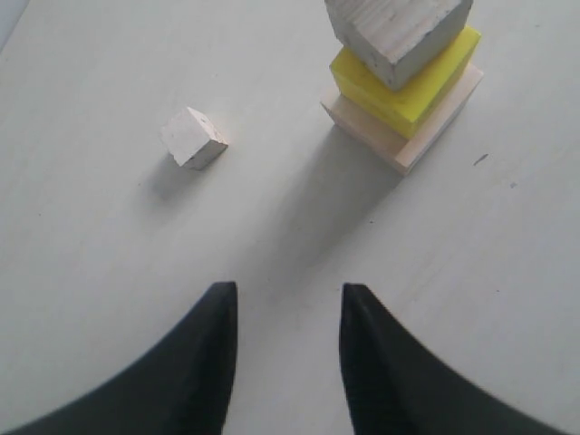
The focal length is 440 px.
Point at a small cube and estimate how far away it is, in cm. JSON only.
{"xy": [190, 136], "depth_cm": 39.4}
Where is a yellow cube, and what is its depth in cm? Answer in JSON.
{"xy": [403, 109], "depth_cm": 25.3}
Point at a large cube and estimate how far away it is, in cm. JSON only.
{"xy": [395, 35], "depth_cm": 20.6}
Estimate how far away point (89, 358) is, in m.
0.458
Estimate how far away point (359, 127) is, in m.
0.318
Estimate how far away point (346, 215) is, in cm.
39.8
